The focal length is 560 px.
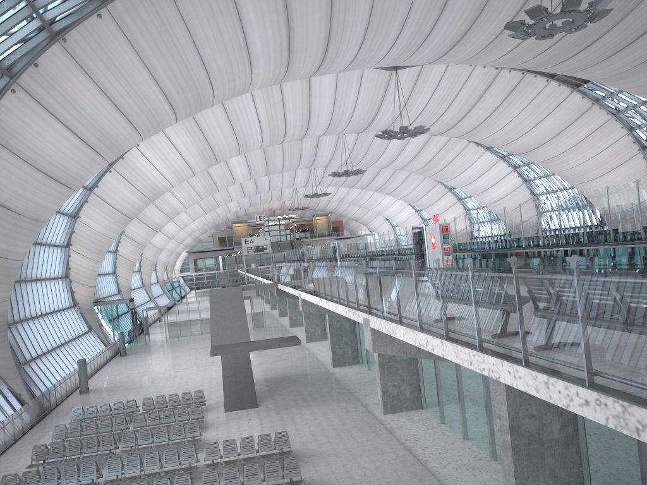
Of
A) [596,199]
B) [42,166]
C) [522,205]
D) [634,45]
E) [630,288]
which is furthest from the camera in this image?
[634,45]

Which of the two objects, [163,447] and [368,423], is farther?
[368,423]

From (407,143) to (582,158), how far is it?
19.3m

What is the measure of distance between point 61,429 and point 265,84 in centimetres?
1953

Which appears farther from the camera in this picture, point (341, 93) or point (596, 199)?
point (341, 93)

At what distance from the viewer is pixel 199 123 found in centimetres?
4037

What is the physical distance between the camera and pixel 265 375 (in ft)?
100

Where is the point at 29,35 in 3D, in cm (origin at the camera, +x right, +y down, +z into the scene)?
(-1012, -714, 1928)

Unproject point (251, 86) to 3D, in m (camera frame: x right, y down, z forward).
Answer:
(-3.83, -8.33, 29.96)

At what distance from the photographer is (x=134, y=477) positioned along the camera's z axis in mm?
16107

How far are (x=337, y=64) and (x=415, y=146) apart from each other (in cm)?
3460

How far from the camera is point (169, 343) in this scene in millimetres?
47514

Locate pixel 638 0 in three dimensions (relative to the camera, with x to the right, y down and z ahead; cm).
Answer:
(1552, -1194, 2761)

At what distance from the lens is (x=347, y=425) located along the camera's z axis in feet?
66.6

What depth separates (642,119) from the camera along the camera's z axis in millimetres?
44690

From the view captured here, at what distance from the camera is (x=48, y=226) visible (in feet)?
117

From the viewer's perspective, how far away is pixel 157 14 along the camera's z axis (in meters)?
21.9

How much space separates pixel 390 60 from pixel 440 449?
2239 centimetres

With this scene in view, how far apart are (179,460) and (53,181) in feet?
48.4

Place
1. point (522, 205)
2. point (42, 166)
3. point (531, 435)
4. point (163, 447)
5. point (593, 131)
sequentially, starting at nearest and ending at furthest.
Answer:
point (531, 435) → point (522, 205) → point (163, 447) → point (42, 166) → point (593, 131)

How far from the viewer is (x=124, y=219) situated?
43983 mm

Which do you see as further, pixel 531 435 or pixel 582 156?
pixel 582 156

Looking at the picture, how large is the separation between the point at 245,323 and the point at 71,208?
2005cm
